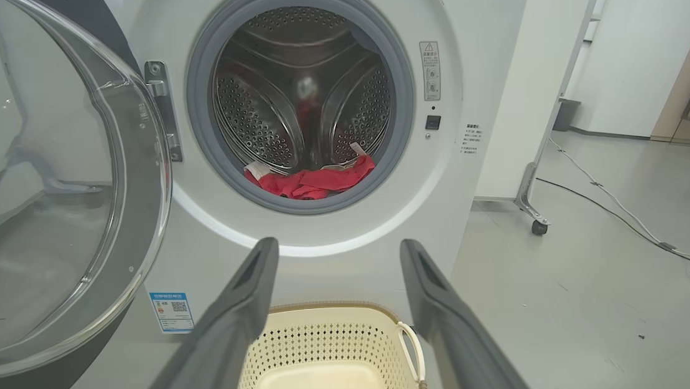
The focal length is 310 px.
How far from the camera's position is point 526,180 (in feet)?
4.093

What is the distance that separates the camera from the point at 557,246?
1089mm

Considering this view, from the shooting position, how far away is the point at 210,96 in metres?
0.470

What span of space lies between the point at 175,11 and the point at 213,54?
0.067m

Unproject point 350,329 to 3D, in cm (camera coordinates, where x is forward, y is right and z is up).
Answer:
(56.9, 1.2, -26.1)

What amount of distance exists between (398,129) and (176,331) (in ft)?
1.932

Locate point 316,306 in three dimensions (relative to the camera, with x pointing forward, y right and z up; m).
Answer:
(0.552, -0.053, -0.208)

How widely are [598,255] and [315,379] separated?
1.100 meters

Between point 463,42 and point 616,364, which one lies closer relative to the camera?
point 463,42

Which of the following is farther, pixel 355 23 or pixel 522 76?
pixel 522 76

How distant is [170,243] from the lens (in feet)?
1.763

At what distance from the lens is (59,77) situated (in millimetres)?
284

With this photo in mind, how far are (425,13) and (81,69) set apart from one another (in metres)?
0.412

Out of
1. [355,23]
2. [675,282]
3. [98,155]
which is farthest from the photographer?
[675,282]

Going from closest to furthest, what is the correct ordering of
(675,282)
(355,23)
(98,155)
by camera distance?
(98,155) → (355,23) → (675,282)

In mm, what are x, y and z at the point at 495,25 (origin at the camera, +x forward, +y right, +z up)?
(428, 208, 233)

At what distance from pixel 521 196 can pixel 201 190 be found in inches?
48.88

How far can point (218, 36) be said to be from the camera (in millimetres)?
421

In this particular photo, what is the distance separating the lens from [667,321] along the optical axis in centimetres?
77.5

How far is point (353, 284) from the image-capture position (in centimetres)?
62.7

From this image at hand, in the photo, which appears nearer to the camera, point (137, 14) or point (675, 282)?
point (137, 14)

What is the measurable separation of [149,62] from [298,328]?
0.490 meters

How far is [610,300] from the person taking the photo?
0.844 metres
